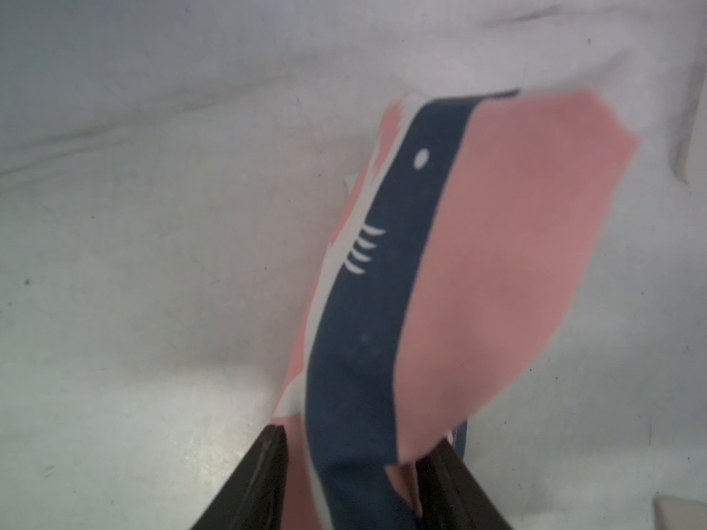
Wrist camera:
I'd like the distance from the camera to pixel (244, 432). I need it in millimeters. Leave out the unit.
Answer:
116
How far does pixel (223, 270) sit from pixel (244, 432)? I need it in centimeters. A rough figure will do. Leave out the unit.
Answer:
6
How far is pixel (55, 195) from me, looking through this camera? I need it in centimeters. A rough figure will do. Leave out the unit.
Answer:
9
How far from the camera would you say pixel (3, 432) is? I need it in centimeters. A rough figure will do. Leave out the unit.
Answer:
9
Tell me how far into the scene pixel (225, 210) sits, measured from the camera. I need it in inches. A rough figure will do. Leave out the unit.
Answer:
4
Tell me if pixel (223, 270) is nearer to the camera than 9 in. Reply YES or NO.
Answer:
YES
